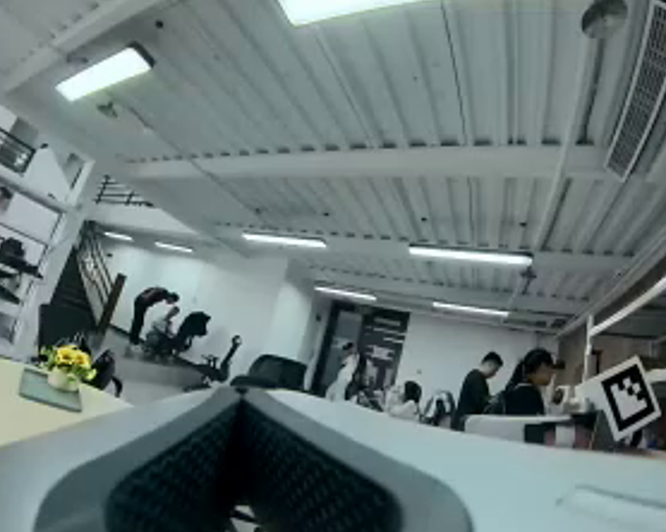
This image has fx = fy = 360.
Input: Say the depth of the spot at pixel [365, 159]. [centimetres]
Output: 290.6
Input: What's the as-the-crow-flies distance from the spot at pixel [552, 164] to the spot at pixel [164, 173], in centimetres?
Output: 385.2
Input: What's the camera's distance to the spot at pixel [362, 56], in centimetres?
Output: 196.0
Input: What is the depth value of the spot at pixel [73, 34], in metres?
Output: 1.734
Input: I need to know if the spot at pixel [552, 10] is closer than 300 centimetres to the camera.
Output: Yep
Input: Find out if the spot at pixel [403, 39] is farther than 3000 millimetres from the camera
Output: Nope
